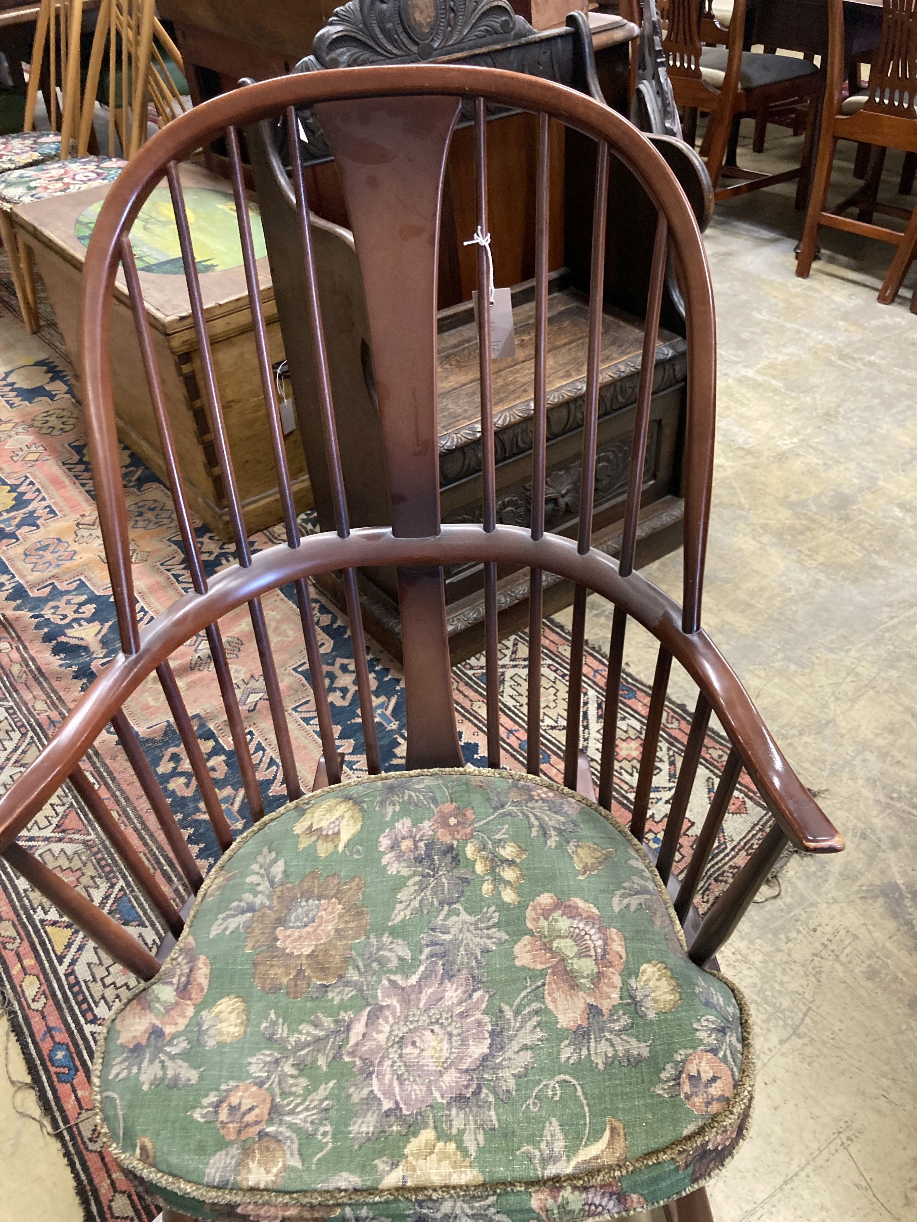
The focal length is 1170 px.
The Euclidean distance from the string tie on tag at (489, 257) to the chair spindle at (330, 459) measures 22 centimetres.
Looking at the surface at (439, 39) and the string tie on tag, the camera sits closer to the string tie on tag.
The chair spindle at (330, 459) sits 105 centimetres from the camera.
